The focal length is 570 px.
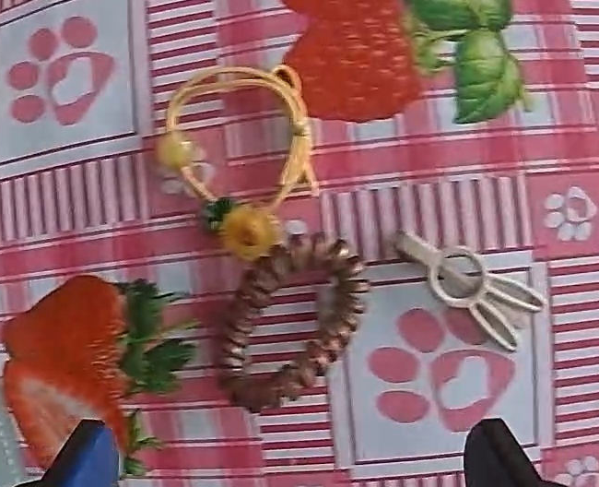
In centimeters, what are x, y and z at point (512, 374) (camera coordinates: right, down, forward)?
(7.2, 4.3, 17.8)

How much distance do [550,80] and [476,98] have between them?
1.11 inches

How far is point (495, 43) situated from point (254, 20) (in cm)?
8.4

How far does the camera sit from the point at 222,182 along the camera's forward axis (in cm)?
19.1

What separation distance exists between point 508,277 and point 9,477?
199mm

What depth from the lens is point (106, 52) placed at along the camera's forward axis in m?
0.20

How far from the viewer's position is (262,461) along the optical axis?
190mm

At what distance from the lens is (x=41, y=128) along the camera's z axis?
0.654 feet

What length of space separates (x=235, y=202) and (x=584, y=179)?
4.64 inches

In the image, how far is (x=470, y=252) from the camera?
0.17m

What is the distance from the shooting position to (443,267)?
7.04 inches

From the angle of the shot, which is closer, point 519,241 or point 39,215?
point 519,241

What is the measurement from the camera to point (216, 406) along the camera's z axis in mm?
191

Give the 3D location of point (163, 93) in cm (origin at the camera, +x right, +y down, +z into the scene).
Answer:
(-4.8, -5.4, 19.4)

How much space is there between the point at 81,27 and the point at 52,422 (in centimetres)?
15.5

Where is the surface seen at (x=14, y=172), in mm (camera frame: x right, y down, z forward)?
(-111, -29, 201)

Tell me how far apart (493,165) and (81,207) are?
0.14 metres

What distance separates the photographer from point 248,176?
189mm

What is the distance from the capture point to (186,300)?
192 mm

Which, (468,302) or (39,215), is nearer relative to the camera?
(468,302)
